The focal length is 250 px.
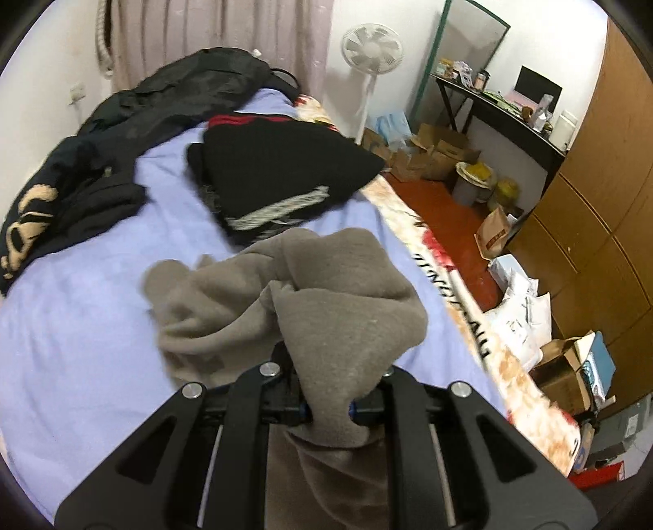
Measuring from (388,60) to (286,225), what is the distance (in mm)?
1217

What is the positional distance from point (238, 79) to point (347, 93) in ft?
2.92

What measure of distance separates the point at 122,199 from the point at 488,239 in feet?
4.82

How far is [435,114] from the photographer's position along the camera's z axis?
4.759 ft

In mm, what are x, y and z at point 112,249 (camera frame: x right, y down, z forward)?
(-330, -23, 289)

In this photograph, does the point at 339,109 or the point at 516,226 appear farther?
the point at 339,109

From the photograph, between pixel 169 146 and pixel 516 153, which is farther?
pixel 516 153

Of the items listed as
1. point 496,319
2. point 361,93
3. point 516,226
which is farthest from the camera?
point 361,93

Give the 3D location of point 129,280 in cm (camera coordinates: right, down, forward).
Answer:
(-26.4, 2.2, 26.7)

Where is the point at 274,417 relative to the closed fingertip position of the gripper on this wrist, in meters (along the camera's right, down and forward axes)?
(-0.014, 0.010, -0.068)

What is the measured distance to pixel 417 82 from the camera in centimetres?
131.1

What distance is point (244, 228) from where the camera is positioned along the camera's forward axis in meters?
0.34

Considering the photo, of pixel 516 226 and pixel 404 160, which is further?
pixel 404 160

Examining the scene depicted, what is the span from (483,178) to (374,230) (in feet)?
4.51

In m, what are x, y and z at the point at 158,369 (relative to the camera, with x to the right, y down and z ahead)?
(-0.178, 0.113, 0.210)

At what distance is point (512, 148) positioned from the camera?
124.8cm

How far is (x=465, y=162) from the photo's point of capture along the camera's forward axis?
55.16 inches

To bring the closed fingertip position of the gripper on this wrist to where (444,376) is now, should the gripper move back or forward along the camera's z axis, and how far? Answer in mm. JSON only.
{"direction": "forward", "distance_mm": 133}

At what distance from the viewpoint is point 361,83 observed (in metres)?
1.27

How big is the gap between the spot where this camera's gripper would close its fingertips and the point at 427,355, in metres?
0.21

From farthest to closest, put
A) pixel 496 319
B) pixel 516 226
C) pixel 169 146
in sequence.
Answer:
pixel 516 226, pixel 496 319, pixel 169 146

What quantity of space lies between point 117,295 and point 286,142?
35.7cm

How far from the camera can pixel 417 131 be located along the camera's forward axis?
1485 mm

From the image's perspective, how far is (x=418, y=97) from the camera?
1.29 metres

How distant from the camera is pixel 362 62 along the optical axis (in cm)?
100.6

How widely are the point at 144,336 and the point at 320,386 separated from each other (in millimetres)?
259

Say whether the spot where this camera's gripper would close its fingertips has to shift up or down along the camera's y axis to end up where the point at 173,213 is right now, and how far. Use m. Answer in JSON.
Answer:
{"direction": "up", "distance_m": 0.121}
